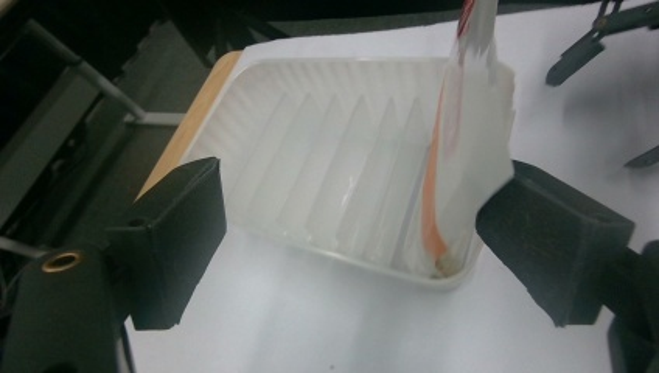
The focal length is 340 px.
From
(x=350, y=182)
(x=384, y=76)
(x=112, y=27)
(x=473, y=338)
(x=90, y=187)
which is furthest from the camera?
(x=112, y=27)

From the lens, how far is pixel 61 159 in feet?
5.935

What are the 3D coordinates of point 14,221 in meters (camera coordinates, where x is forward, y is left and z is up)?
(1.627, 1.530, -0.168)

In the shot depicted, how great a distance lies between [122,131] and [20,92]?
0.438 m

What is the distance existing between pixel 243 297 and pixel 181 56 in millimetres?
2093

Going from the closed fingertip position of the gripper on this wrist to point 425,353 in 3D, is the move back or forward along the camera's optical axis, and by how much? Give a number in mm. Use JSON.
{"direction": "forward", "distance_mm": 124}

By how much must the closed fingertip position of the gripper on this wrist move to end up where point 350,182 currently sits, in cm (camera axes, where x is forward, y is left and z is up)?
(20.0, -0.9, 0.6)

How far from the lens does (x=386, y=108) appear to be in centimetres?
29.4

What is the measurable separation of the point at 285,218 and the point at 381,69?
5.84 inches

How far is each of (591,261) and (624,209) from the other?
0.229 m

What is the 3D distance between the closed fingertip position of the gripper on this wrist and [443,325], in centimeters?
17.7

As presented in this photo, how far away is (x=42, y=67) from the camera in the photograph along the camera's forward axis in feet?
5.424

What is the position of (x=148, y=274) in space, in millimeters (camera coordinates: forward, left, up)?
(71, 39, -19)

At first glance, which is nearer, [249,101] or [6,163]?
[249,101]

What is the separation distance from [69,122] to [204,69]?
0.692 m

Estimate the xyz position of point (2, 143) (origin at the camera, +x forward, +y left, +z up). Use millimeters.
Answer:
(1353, 1321, 174)

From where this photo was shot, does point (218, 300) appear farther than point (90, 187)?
No

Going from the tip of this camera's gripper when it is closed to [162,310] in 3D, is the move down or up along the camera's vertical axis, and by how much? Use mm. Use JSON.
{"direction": "down", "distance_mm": 25}

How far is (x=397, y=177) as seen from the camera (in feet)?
0.981

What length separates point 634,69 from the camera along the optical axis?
28.6 centimetres

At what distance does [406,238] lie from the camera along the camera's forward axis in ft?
0.887

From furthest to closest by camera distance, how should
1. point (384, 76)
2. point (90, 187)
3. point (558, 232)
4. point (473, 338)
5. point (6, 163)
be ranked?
point (90, 187)
point (6, 163)
point (384, 76)
point (473, 338)
point (558, 232)

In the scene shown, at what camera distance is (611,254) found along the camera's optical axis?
0.223ft

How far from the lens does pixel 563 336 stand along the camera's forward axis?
0.214 metres

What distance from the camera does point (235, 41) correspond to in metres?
1.460

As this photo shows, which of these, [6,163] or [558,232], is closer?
[558,232]

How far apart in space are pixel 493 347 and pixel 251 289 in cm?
19.9
